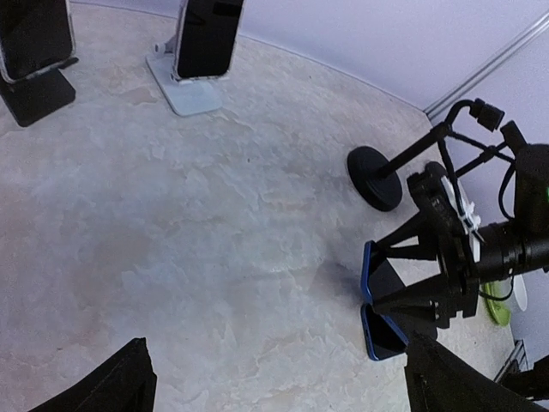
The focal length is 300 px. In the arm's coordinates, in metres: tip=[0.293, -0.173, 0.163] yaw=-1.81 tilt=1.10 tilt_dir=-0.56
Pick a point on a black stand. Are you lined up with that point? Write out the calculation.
Black stand: at (31, 99)
Where the gripper would land, going straight down: (176, 363)
Offset right in the picture ~ -0.195 m
Offset up in the picture ~ 0.205 m
Picture right, in the arm's axes = (cos(yaw), sin(yaw)) = (cos(-1.81), sin(-1.81)) = (-0.237, -0.972)
Picture up, in the arm's axes = (-sin(yaw), cos(yaw)) = (0.972, -0.237)
Move = offset right * picture right + offset up * picture up = -0.195 * (-0.237, -0.972) + 0.205 * (0.972, -0.237) = (0.245, 0.141) m
Goal = tip + move = (0.293, -0.173) + (0.245, 0.141) = (0.538, -0.032) m
Distance to move = sqrt(0.245**2 + 0.141**2) = 0.283 m
Lined up (within 0.02 m)? 0.283 >= 0.02, so no
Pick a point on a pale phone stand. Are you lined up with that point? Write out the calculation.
Pale phone stand: at (190, 98)
Where the gripper would land, going straight down: (176, 363)
Offset right in the picture ~ -0.029 m, after correcting for the viewing angle (in raw pixels, the point is right of the landing spot)
Offset up in the picture ~ 0.274 m
Picture right, in the arm's axes = (cos(yaw), sin(yaw)) = (cos(-1.81), sin(-1.81)) = (-0.237, -0.972)
Picture up, in the arm's axes = (-sin(yaw), cos(yaw)) = (0.972, -0.237)
Move = offset right * picture right + offset up * picture up = -0.029 * (-0.237, -0.972) + 0.274 * (0.972, -0.237) = (0.273, -0.037) m
Goal = tip + move = (0.293, -0.173) + (0.273, -0.037) = (0.566, -0.210) m
Distance to move = sqrt(0.273**2 + (-0.037)**2) = 0.275 m
Lined up (within 0.02 m)? 0.275 >= 0.02, so no
